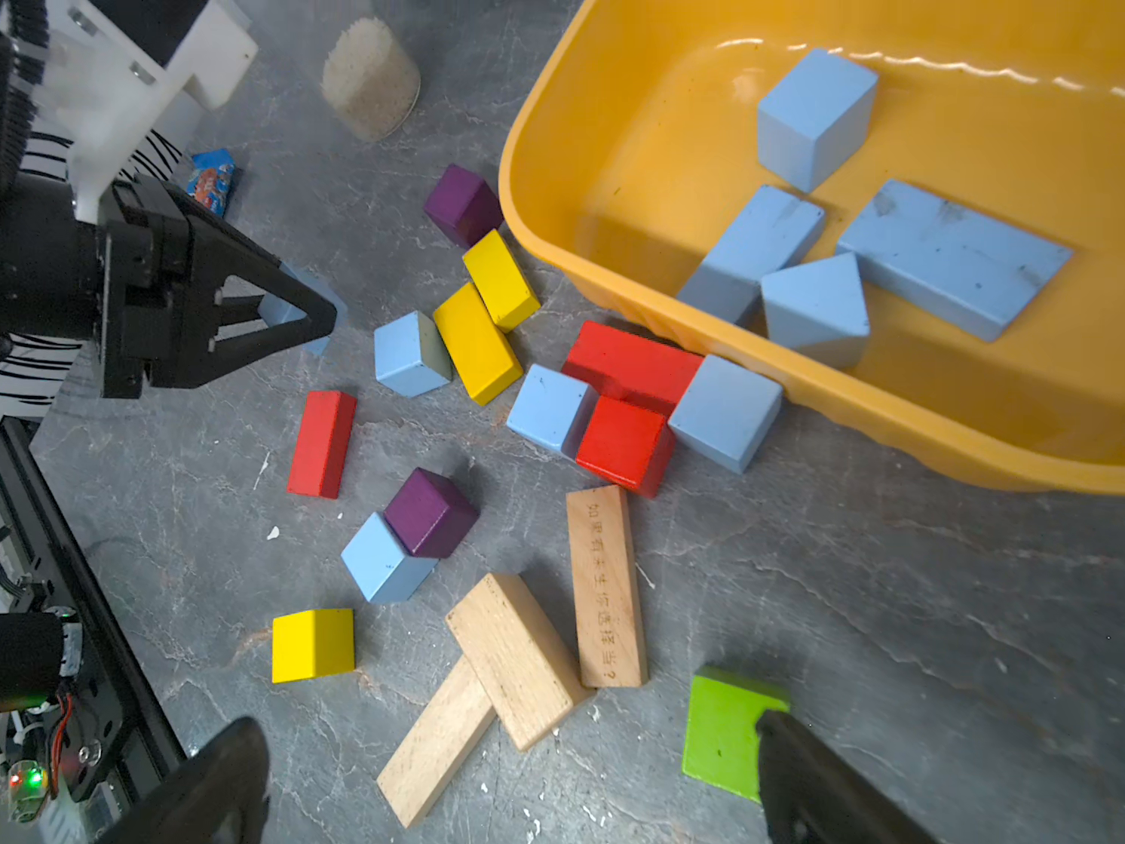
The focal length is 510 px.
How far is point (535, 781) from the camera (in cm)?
21.8
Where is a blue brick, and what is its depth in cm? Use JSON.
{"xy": [729, 406], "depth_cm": 18.8}
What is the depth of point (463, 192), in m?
0.274
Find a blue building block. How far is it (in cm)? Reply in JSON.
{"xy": [965, 265], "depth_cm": 17.3}
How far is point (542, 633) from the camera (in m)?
0.213
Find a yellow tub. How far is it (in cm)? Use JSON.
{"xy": [1065, 115], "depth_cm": 18.1}
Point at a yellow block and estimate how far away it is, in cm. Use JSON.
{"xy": [482, 356], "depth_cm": 26.4}
